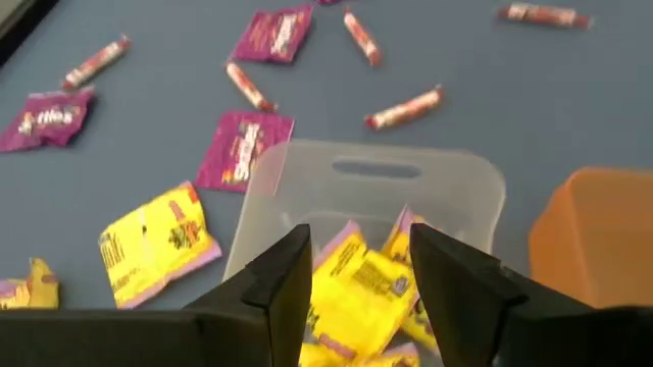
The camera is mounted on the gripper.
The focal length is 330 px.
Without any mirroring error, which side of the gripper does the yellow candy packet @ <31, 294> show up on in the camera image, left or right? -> left
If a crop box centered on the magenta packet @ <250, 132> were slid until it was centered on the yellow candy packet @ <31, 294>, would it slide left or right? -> left
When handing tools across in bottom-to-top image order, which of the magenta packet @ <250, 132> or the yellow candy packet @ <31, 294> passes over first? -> the yellow candy packet
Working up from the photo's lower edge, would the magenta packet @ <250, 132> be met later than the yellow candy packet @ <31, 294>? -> yes
